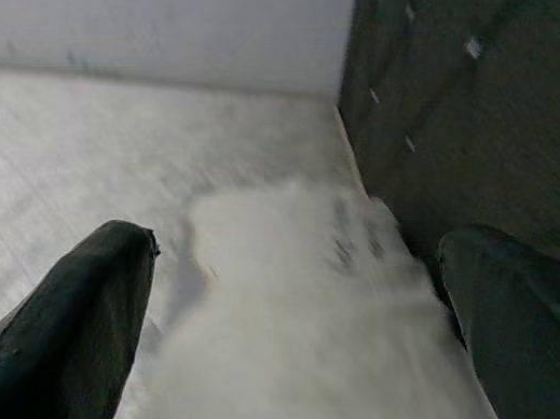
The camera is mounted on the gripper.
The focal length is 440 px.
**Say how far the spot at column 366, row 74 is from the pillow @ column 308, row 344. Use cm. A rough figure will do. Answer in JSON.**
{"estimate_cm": 80}

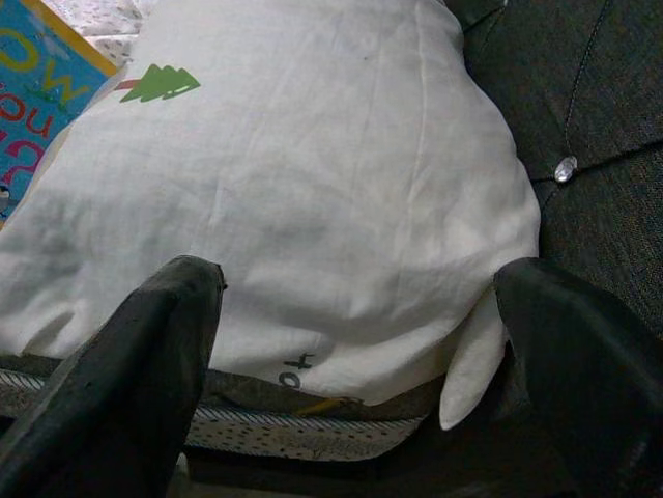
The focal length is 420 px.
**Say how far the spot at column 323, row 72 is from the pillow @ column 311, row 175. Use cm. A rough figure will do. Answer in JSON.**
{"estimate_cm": 8}

